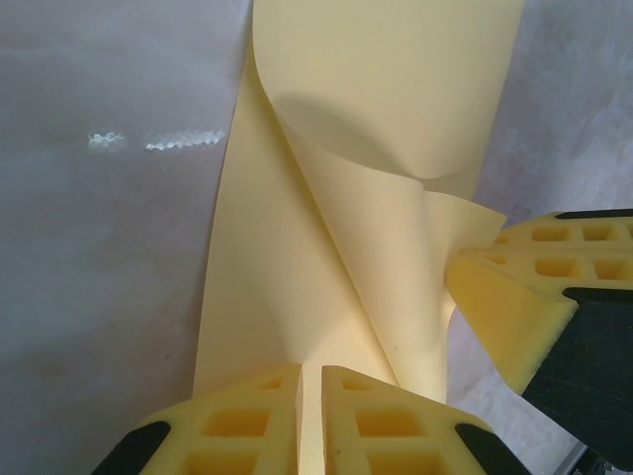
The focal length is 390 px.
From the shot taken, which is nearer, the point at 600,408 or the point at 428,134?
the point at 600,408

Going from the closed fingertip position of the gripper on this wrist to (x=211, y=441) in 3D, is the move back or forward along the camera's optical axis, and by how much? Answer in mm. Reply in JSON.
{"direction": "back", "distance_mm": 35}

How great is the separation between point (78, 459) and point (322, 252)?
69 millimetres

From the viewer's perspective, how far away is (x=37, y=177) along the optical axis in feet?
0.20

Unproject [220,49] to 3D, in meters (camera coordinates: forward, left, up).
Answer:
(0.074, 0.017, 0.037)

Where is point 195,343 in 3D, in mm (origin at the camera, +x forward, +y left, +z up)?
(86, 25, -23)

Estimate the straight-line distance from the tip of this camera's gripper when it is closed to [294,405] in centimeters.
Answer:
2.5

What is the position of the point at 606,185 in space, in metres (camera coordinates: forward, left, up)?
(0.234, -0.181, 0.034)

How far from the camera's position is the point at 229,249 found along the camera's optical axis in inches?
3.37

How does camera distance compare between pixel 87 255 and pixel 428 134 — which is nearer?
pixel 87 255

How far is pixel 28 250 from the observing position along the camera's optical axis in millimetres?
63

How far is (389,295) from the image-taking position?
113 mm

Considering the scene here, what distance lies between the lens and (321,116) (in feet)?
0.30

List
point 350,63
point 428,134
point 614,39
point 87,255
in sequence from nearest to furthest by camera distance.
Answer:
point 87,255
point 350,63
point 428,134
point 614,39

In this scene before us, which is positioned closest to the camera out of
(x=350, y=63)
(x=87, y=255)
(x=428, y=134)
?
(x=87, y=255)

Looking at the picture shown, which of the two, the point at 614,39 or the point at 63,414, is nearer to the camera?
the point at 63,414

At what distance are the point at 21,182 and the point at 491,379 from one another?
0.20 metres

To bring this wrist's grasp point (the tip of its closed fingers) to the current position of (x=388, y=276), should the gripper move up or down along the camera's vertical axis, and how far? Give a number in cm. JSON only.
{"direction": "up", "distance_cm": 2.4}

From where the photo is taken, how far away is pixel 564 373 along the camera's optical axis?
0.09 metres

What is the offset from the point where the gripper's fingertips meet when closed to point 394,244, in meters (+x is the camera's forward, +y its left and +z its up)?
(0.013, -0.022, 0.033)

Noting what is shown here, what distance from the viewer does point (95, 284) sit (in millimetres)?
70

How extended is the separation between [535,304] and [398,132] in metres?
0.06

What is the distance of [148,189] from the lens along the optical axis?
0.07 meters

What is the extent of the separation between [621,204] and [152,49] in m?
0.31

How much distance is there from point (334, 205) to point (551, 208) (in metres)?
0.14

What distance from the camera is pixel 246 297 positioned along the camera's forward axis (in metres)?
0.09

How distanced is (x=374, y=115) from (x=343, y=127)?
0.01 metres
